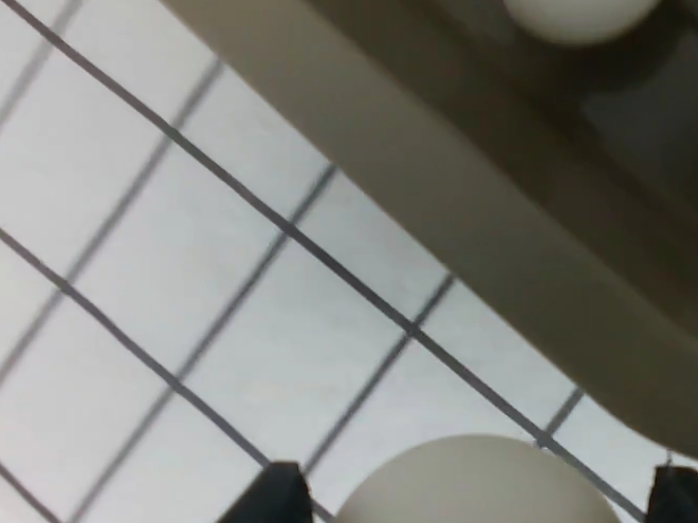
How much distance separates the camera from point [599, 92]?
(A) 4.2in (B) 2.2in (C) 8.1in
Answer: (C) 8.1in
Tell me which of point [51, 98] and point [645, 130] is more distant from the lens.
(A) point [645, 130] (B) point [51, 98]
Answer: (B) point [51, 98]
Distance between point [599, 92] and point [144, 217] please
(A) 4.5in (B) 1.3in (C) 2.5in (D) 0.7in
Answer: (A) 4.5in
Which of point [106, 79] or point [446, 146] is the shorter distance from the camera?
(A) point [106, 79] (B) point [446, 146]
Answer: (B) point [446, 146]
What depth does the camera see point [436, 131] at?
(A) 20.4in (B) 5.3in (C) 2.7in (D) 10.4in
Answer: (B) 5.3in
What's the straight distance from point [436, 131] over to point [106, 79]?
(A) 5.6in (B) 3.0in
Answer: (A) 5.6in
